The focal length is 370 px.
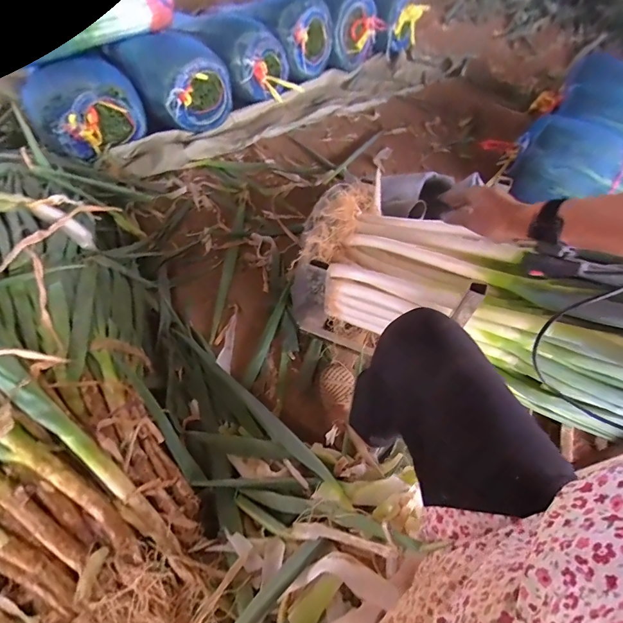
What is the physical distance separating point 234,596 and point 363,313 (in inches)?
19.90

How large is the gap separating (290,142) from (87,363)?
1132 millimetres

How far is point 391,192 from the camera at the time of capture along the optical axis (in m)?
1.054

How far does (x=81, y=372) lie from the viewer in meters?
0.696

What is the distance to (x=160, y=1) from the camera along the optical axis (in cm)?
145.2

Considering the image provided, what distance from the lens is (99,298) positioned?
80.1cm

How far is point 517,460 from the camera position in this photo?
1.270 ft

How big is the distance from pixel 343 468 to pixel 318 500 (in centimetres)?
9.0

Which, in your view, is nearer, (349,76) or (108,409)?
(108,409)

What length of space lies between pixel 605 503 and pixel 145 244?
1134 millimetres

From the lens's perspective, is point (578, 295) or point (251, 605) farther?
point (578, 295)

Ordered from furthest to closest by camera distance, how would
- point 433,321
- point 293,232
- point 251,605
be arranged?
point 293,232
point 251,605
point 433,321

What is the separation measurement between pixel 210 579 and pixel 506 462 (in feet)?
1.477

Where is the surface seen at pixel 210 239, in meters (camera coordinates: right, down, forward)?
(-0.317, -0.225, 1.161)

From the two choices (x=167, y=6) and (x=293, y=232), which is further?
(x=167, y=6)

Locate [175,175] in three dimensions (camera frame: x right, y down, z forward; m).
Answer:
(-0.495, -0.495, 1.342)

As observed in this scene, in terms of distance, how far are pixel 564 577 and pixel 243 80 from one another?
5.500 feet

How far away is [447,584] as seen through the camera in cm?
33.1

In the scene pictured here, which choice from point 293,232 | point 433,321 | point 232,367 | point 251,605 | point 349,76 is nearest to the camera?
point 433,321

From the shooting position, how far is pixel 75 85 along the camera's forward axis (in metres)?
1.171

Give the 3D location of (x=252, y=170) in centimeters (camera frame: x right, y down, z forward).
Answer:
(-21.8, -52.3, 137.4)

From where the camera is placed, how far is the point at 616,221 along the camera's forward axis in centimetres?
38.2

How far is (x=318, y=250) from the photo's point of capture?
700 mm
